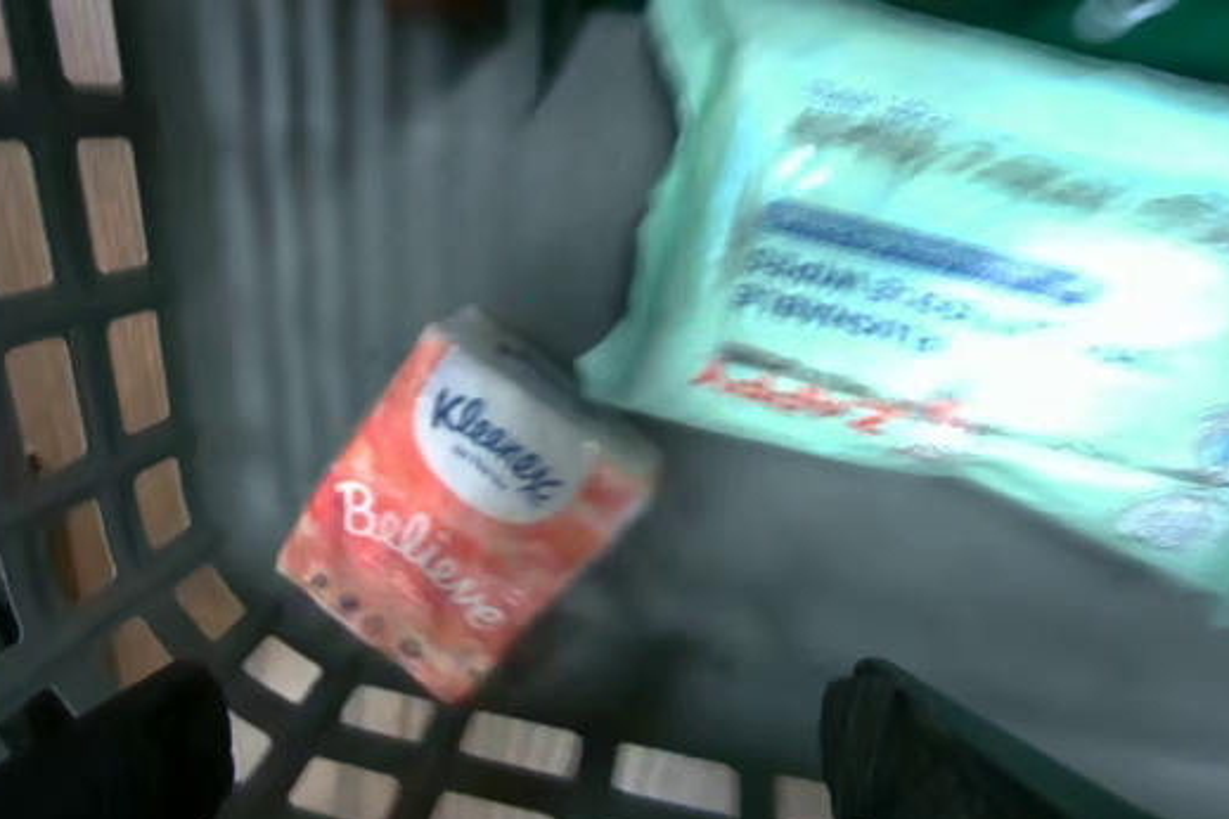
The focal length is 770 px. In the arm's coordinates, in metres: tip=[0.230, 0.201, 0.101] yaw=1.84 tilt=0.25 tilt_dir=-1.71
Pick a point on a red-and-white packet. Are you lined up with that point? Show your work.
Red-and-white packet: pixel (484, 486)
Going straight down, the gripper lands at: (606, 488)
Error right in the picture ≈ -0.026 m
Error up in the picture ≈ -0.002 m
Picture right, in the arm's axes = (cos(yaw), sin(yaw)) = (cos(1.84), sin(1.84)) = (-0.266, 0.964)
Picture up, in the arm's axes = (-sin(yaw), cos(yaw)) = (-0.964, -0.266)
Move = error right × picture right + error up × picture up = -0.026 × (-0.266, 0.964) + (-0.002) × (-0.964, -0.266) = (0.009, -0.025) m
Goal = tip + move = (0.230, 0.201) + (0.009, -0.025) = (0.239, 0.176) m
Distance to move = √(0.009² + (-0.025)²) = 0.027 m
Lined up (within 0.02 m)? 0.027 ≥ 0.02, so no
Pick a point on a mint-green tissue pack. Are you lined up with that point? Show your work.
Mint-green tissue pack: pixel (964, 292)
Going straight down, the gripper lands at: (606, 488)
Error right in the picture ≈ 0.060 m
Error up in the picture ≈ 0.041 m
Picture right, in the arm's axes = (cos(yaw), sin(yaw)) = (cos(1.84), sin(1.84)) = (-0.266, 0.964)
Picture up, in the arm's axes = (-sin(yaw), cos(yaw)) = (-0.964, -0.266)
Move = error right × picture right + error up × picture up = 0.060 × (-0.266, 0.964) + 0.041 × (-0.964, -0.266) = (-0.055, 0.047) m
Goal = tip + move = (0.230, 0.201) + (-0.055, 0.047) = (0.175, 0.248) m
Distance to move = √((-0.055)² + 0.047²) = 0.072 m
Lined up (within 0.02 m)? 0.072 ≥ 0.02, so no
